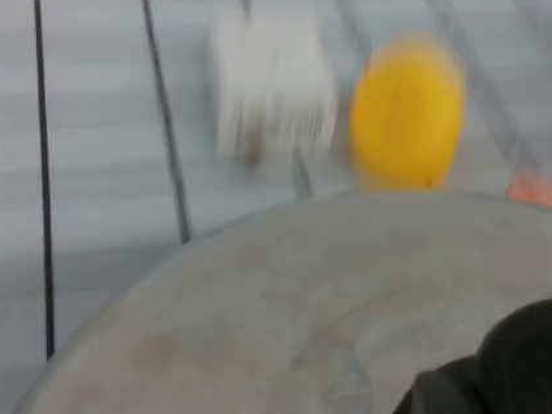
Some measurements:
Q: If I'm looking through this camera, how far away is the spot at pixel (285,412)? Report lengths in metres. A rough figure will do.
A: Around 0.13 m.
Q: Which of the spot at pixel (257,25) or the spot at pixel (290,371) is the shorter distance from the camera?
A: The spot at pixel (290,371).
Q: For this photo, is the spot at pixel (198,305) or the spot at pixel (132,155) closer to the camera?
A: The spot at pixel (198,305).
Q: Could you check which is nearer to the camera, the spot at pixel (251,361) or the spot at pixel (76,175)?
A: The spot at pixel (251,361).
